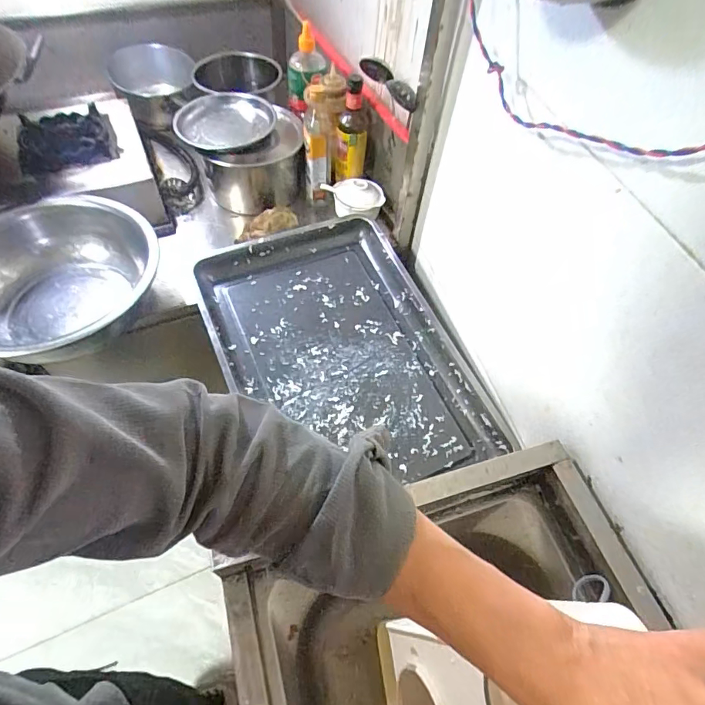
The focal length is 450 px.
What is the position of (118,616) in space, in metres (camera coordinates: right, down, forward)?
(-0.637, 0.718, 1.224)

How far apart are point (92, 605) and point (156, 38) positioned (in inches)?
63.42

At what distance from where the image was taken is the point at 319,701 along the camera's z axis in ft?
2.108

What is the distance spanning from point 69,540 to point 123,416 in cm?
6.3

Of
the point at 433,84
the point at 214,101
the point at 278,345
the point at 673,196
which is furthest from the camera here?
the point at 214,101

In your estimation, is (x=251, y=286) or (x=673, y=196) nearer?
(x=673, y=196)

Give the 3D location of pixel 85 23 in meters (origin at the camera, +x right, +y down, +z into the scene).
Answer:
(-0.727, -0.895, 1.224)

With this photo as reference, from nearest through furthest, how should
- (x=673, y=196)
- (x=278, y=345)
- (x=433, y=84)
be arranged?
(x=673, y=196), (x=433, y=84), (x=278, y=345)

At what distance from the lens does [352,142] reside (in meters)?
0.976

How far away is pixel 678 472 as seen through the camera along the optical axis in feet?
1.534

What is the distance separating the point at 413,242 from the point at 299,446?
0.786 metres

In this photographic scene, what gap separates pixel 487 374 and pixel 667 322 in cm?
40.8

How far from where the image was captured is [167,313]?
883 mm

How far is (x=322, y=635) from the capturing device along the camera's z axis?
2.225 ft

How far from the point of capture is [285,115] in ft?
3.437

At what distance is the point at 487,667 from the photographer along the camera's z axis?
0.250 m

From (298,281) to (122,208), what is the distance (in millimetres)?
360

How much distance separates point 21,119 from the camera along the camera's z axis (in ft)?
3.335

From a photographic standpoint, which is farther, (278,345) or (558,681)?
(278,345)

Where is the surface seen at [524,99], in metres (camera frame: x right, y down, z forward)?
(0.221, -0.324, 0.576)

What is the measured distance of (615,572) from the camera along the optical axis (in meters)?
0.516

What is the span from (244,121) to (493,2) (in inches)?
24.48

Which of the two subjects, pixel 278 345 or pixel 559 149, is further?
pixel 278 345
